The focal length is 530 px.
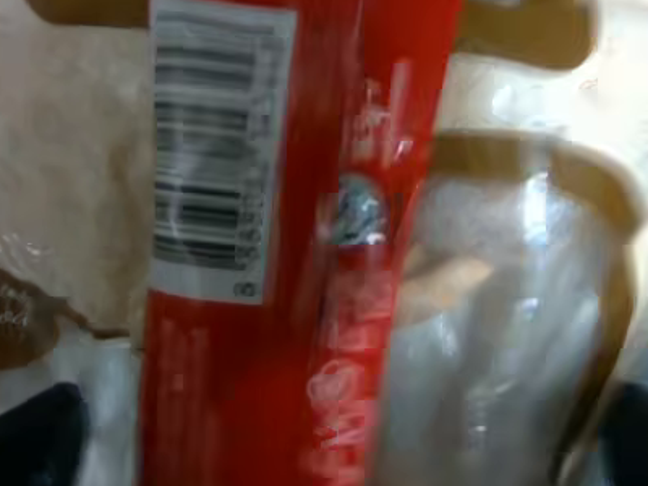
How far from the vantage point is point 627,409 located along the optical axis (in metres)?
0.083

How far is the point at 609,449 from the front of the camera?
0.285 ft

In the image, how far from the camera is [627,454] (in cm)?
8.1

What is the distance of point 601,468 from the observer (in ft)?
0.295

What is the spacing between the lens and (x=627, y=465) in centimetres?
8.1

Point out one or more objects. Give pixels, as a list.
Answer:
- clear bag [517, 306]
- red packet [260, 260]
